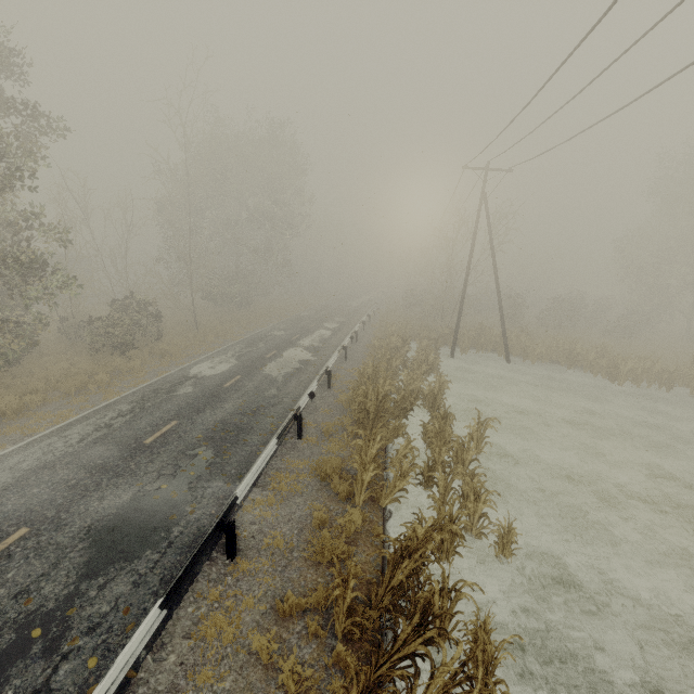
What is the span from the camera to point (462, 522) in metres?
7.36

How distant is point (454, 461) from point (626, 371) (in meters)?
15.3

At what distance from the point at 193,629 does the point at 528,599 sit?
645cm

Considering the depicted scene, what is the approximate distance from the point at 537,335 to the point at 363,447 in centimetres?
2934

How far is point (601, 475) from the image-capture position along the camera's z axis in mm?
11680

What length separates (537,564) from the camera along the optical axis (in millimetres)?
8016

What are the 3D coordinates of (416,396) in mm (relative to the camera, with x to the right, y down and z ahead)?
(2787, 1966, 13828)

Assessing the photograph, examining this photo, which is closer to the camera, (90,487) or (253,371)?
(90,487)

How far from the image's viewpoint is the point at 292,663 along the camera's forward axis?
4.82 meters

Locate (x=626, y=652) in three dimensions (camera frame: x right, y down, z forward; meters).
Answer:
(5.02, 5.48, 6.23)

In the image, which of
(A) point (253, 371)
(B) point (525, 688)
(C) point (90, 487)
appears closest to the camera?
(B) point (525, 688)

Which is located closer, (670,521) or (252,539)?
(252,539)

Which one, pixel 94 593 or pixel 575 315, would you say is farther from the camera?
pixel 575 315

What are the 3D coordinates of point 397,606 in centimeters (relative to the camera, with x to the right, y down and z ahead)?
(91, 471, 629)

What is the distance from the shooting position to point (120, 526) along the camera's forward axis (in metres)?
7.41

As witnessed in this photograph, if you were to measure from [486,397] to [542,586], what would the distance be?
11.2 metres

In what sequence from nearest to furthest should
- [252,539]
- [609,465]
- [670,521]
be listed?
[252,539] → [670,521] → [609,465]

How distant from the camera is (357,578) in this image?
6.70m

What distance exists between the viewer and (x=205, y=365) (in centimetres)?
1844

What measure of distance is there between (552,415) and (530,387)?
3663 millimetres

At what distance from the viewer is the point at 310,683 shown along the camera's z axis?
15.9ft

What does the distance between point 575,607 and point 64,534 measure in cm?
1051
